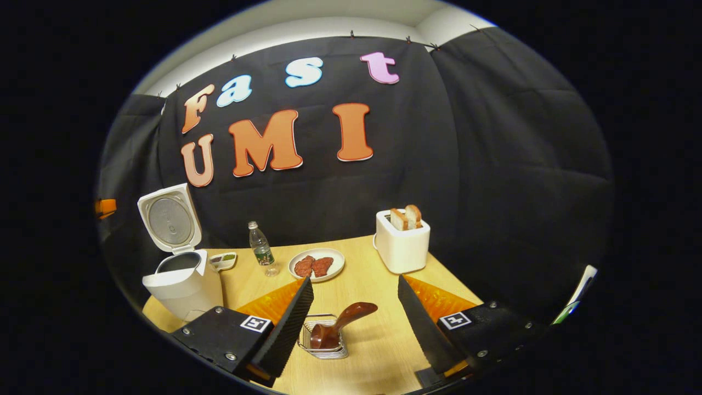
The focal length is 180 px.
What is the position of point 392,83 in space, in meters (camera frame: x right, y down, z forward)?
(0.195, -0.669, 0.673)

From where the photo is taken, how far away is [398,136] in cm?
75.0

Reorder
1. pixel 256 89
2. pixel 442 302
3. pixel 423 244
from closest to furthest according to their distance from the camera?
1. pixel 442 302
2. pixel 423 244
3. pixel 256 89

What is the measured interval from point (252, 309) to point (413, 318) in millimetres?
110

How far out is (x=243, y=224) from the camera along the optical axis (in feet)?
2.512

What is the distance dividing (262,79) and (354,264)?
1.039m

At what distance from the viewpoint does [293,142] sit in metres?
0.697

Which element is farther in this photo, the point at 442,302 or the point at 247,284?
the point at 247,284

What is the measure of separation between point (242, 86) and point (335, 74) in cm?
49.3

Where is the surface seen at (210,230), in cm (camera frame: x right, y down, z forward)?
(-83.0, 19.1, 76.1)

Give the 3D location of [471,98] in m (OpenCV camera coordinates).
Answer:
(0.582, -0.579, 0.578)

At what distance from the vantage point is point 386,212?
1.930 feet

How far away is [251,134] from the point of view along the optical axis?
655mm

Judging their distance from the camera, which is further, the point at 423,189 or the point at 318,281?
the point at 423,189

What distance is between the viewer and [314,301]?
386mm

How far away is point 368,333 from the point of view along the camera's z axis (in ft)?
0.859

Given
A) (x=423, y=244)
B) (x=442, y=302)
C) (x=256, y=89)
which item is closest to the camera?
(x=442, y=302)

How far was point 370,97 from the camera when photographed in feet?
2.251

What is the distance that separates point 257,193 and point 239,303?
553 millimetres

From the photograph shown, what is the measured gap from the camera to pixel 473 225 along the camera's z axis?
2.425 feet

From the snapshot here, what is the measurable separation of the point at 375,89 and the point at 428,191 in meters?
0.632

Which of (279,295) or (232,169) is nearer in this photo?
(279,295)

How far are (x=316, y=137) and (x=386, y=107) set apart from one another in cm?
36.6
